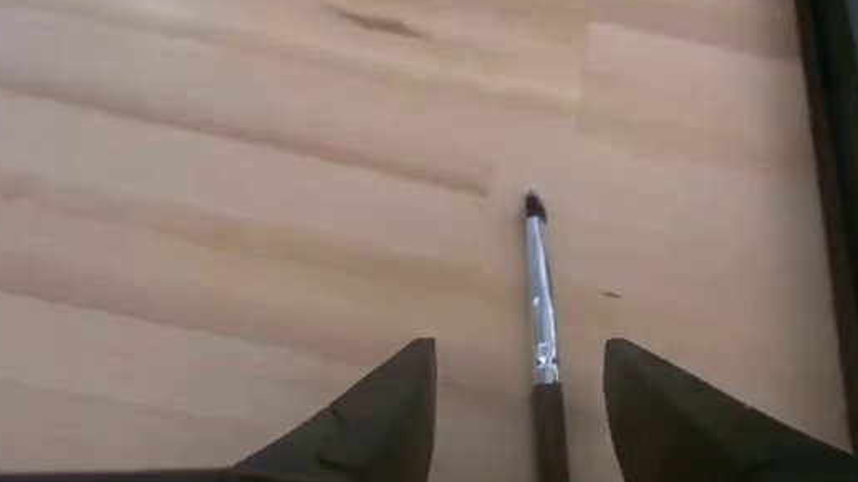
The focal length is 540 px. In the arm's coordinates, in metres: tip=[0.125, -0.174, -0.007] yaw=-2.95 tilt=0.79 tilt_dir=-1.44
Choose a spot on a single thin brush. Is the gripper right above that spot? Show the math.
Single thin brush: at (537, 342)
Going straight down, the gripper lands at: (513, 384)
Offset right in the picture: about 0.006 m
Offset up in the picture: about 0.010 m
Picture right, in the arm's axes = (cos(yaw), sin(yaw)) = (cos(-2.95), sin(-2.95)) = (-0.982, -0.190)
Picture up, in the arm's axes = (-sin(yaw), cos(yaw)) = (0.190, -0.982)
Move = offset right * picture right + offset up * picture up = 0.006 * (-0.982, -0.190) + 0.010 * (0.190, -0.982) = (-0.004, -0.011) m
Target = tip + move = (0.125, -0.174) + (-0.004, -0.011) = (0.121, -0.185) m
Length of the move = sqrt((-0.004)^2 + (-0.011)^2) = 0.012 m
Lined up (within 0.02 m)? 0.012 < 0.02, so yes
